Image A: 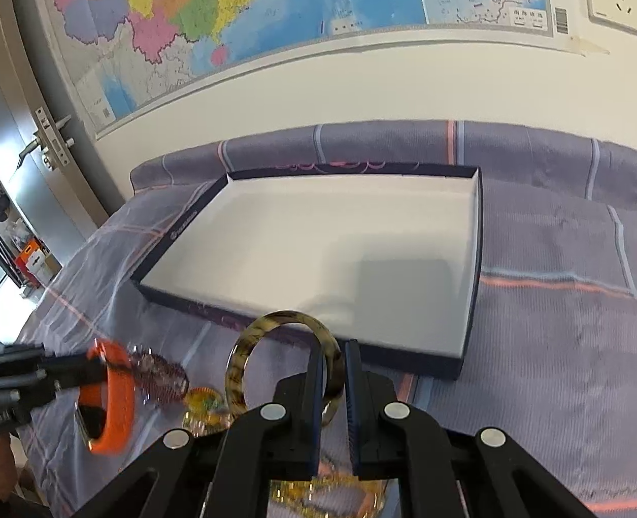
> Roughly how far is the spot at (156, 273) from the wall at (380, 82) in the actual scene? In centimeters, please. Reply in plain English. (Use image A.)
Roughly 32.2 cm.
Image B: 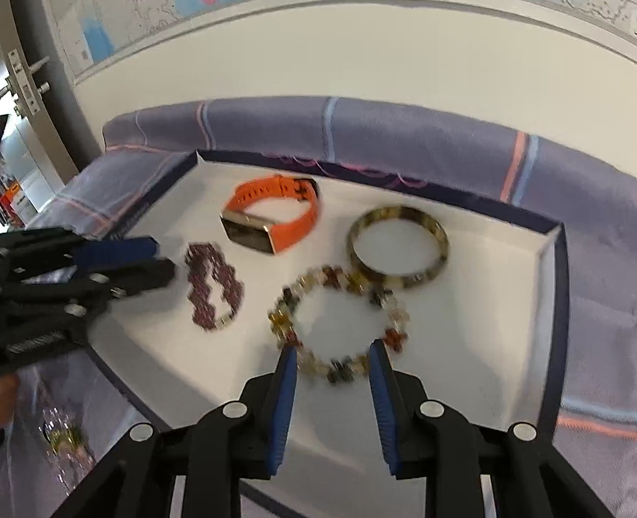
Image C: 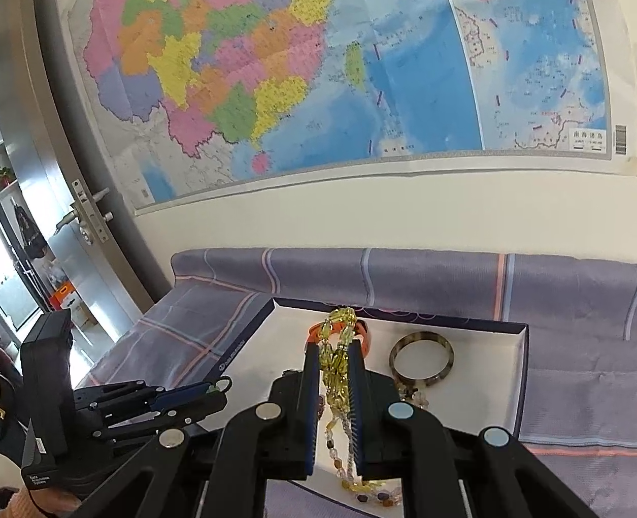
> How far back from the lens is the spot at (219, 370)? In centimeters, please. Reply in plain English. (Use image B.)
Its depth is about 15.2 cm.
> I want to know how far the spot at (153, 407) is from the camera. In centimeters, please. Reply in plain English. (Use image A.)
Looks like 19.3 cm.
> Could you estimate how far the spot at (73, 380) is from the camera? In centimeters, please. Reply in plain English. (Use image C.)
Roughly 198.7 cm.
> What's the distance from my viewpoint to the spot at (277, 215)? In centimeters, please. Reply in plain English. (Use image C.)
Around 44.5 cm.
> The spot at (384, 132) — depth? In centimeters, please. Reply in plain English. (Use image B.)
It's about 23.9 cm away.
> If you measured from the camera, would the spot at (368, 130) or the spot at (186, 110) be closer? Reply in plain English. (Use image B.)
The spot at (368, 130), it seems.
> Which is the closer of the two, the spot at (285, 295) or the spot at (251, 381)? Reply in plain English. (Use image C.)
Closer: the spot at (251, 381)
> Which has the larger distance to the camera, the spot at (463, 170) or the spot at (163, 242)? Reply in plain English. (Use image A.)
The spot at (163, 242).
